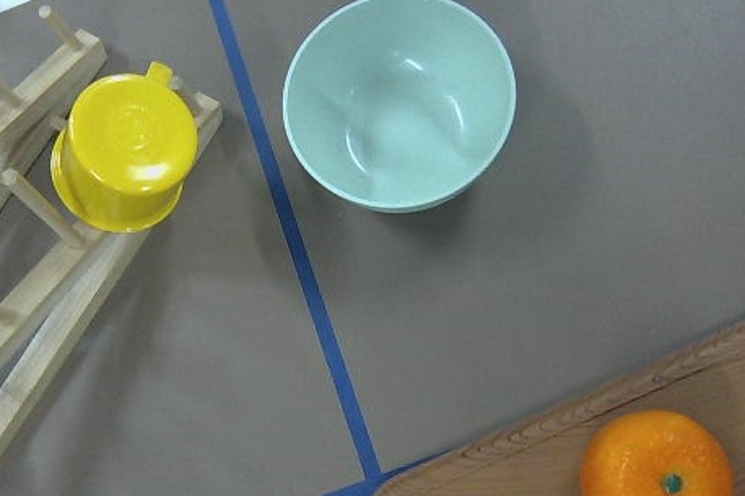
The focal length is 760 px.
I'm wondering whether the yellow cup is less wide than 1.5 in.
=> no
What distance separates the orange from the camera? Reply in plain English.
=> I'd estimate 14.4 in.
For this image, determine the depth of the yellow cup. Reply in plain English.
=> Close to 14.9 in.
